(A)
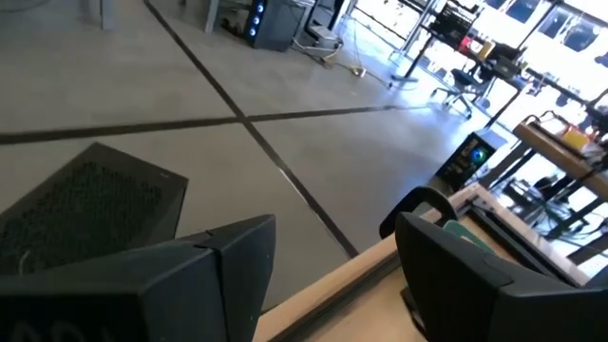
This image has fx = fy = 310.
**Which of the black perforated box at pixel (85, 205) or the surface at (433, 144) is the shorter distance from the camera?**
The black perforated box at pixel (85, 205).

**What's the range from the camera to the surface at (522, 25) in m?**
About 3.7 metres.

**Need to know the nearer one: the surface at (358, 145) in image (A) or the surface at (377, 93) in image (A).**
The surface at (358, 145) in image (A).

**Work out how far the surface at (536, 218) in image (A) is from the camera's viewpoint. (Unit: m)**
About 2.5 metres.

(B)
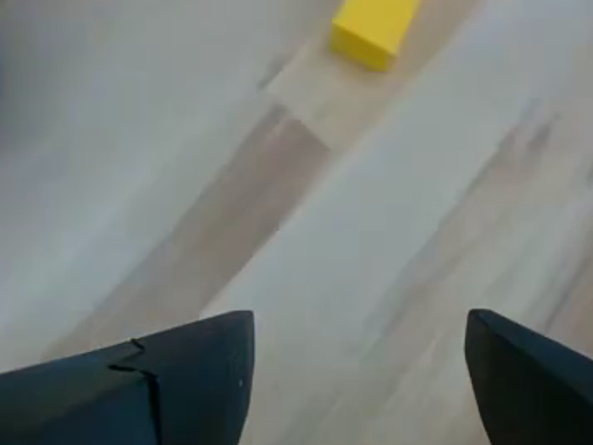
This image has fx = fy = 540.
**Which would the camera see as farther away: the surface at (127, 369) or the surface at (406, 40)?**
The surface at (406, 40).

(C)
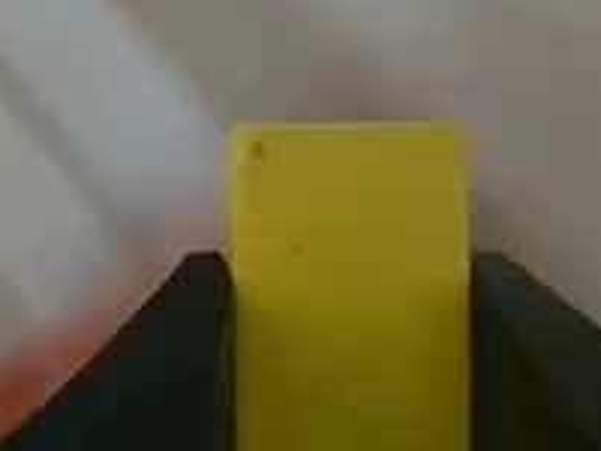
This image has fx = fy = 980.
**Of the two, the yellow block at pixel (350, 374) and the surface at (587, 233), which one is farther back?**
The surface at (587, 233).

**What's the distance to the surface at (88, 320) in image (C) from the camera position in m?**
About 0.3 metres.

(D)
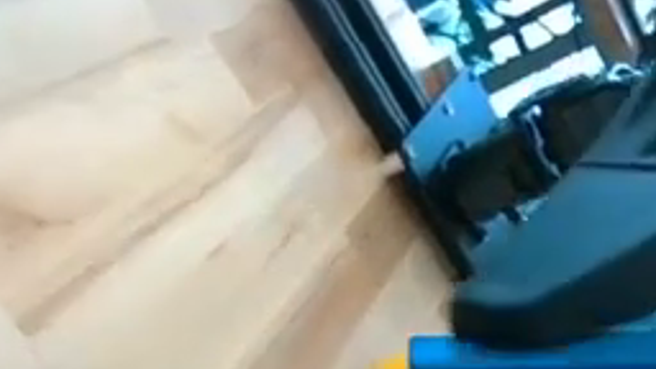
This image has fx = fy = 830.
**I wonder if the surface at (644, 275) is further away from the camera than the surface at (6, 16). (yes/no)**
No.

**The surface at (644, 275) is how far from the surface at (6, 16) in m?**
About 0.3 metres.

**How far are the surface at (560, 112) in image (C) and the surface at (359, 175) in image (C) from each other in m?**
About 0.1 metres.

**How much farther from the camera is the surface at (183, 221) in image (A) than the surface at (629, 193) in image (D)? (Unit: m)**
1.3 metres.

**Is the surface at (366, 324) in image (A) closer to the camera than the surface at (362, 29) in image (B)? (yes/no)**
No.

